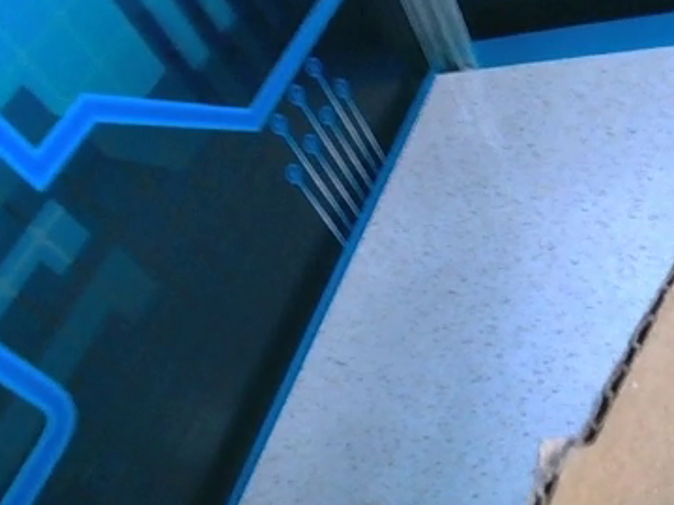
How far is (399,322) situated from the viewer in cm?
59.0

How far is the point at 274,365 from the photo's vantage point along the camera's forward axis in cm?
61.3

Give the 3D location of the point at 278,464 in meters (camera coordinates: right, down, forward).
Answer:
(-0.045, 0.162, 0.552)

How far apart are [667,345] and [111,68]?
18.38 inches

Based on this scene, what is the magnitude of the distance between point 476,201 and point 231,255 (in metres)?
0.219

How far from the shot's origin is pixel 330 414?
0.561 metres

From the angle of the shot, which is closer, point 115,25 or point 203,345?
point 115,25

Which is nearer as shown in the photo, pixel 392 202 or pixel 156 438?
pixel 156 438

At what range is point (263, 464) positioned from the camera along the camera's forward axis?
22.00 inches

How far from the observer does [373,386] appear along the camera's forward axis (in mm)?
559

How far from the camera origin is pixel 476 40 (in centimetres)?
81.9

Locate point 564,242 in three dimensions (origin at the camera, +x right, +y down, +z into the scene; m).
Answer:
(0.180, -0.008, 0.564)

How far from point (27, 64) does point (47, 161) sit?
2.18 inches

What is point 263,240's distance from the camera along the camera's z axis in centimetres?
60.6

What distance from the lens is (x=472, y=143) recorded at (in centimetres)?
69.6

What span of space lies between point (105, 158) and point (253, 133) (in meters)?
0.141

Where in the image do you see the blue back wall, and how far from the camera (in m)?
(43,148), 0.457 m

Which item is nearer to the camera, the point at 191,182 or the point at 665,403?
the point at 665,403
